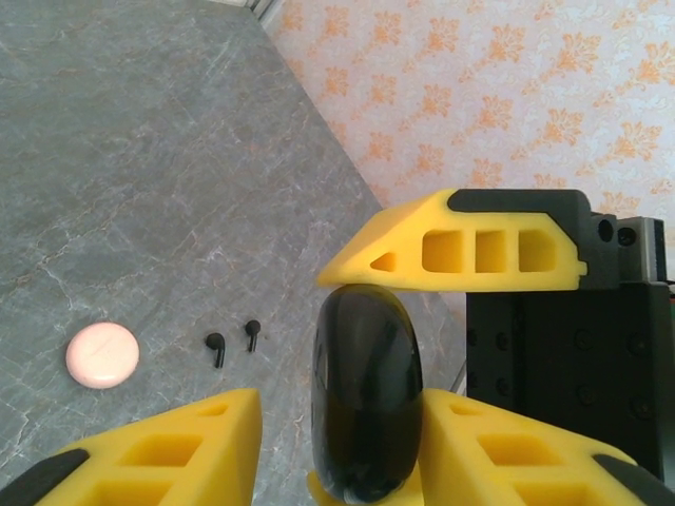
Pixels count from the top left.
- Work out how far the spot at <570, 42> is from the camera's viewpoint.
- 54.6 cm
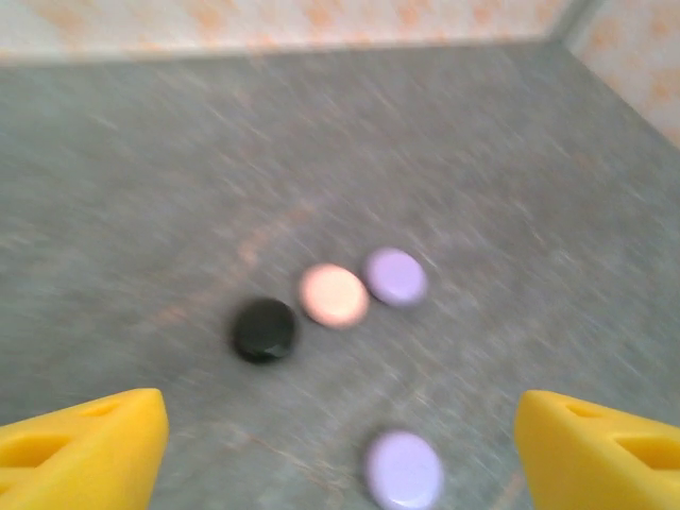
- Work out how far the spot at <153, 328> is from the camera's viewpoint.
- 29.0 cm
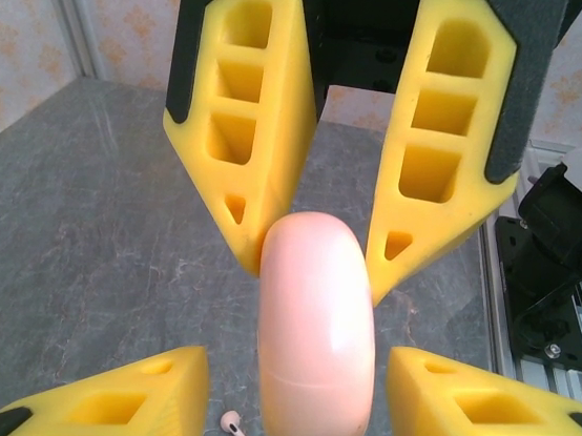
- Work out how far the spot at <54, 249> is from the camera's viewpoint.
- 46.9 cm
